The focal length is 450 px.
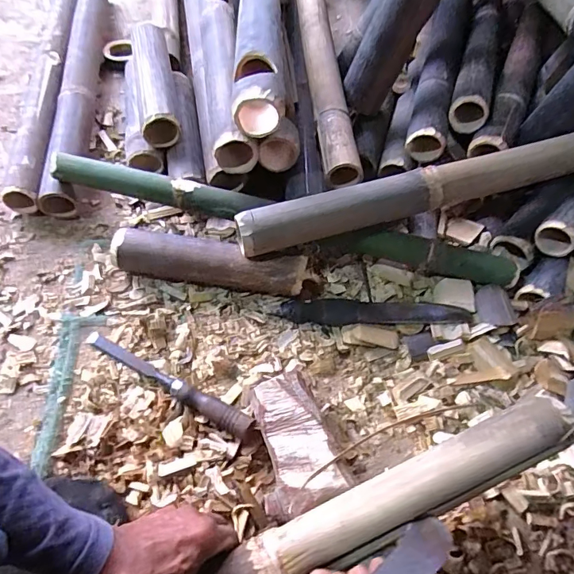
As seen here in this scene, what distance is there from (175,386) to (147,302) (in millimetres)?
136

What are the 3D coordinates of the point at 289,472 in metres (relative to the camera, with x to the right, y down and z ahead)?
(0.002, 0.198, 0.480)

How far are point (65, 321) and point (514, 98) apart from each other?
0.754 meters

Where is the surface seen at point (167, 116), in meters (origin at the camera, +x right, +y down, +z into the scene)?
(-0.175, -0.249, 0.649)

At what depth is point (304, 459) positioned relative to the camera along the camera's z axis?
480mm

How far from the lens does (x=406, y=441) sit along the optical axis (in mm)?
548

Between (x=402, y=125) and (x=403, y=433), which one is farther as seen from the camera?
(x=402, y=125)

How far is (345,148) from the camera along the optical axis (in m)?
0.626

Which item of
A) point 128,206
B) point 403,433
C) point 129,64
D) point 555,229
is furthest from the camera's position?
point 129,64

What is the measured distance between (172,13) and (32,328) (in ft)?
2.258

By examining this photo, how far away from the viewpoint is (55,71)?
0.781 metres

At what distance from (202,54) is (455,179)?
1.628ft

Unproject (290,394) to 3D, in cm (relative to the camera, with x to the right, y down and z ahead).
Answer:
(0.4, 12.1, 50.3)

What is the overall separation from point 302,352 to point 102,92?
627 millimetres

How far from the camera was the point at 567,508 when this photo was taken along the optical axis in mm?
510

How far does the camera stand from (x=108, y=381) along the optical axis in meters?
0.552

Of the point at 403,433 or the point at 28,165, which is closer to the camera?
the point at 403,433

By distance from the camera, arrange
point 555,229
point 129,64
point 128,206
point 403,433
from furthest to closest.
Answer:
point 129,64
point 128,206
point 555,229
point 403,433

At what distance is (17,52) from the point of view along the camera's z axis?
87.1cm

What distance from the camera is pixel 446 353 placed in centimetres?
59.2

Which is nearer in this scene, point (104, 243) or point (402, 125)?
point (104, 243)

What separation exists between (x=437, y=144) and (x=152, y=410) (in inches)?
21.71

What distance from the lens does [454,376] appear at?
581mm
